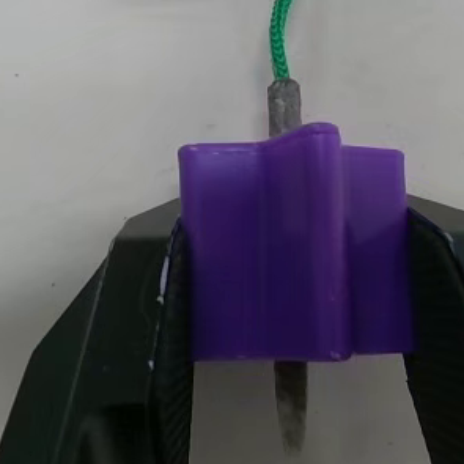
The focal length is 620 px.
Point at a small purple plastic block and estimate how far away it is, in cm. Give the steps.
Pixel: (296, 214)
Opposite edges: (290, 132), (301, 358)
Span in the image = √((301 − 290)² + (358 − 132)²) = 226 px
Real span ≈ 2.9 cm
Depth = focal length × real span ÷ span in the image = 620 × 2.9 ÷ 226 = 8.0 cm
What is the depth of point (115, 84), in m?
0.110
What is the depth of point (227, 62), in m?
0.113
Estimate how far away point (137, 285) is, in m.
0.069
